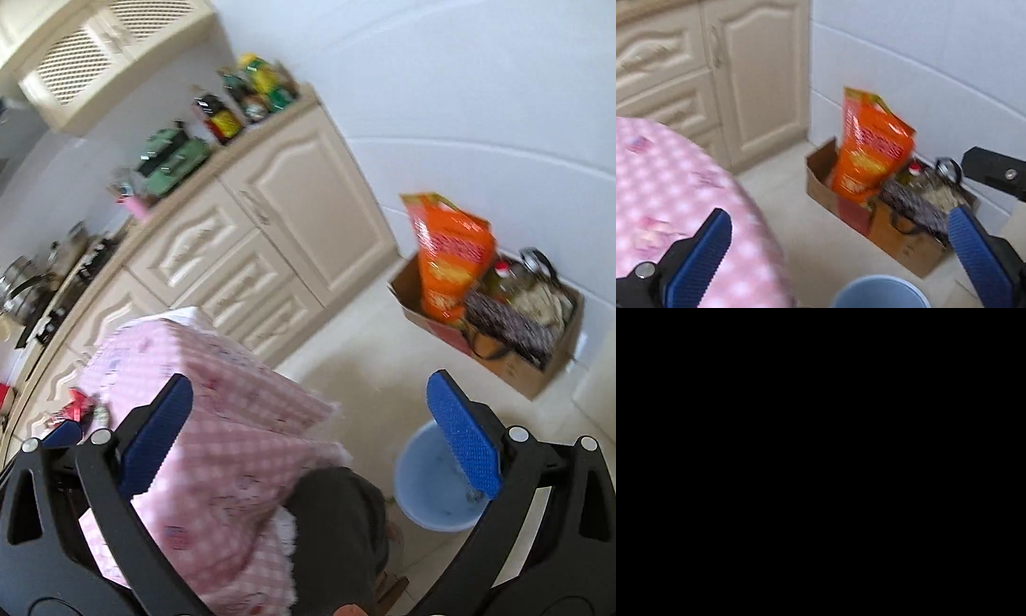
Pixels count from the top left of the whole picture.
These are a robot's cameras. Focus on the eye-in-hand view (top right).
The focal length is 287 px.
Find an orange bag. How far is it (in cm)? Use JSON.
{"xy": [871, 153], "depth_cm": 94.8}
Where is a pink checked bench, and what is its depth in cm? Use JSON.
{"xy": [661, 193], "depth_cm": 23.4}
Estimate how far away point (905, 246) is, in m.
0.849
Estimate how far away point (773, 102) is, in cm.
111.6
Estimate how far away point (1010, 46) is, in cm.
56.4
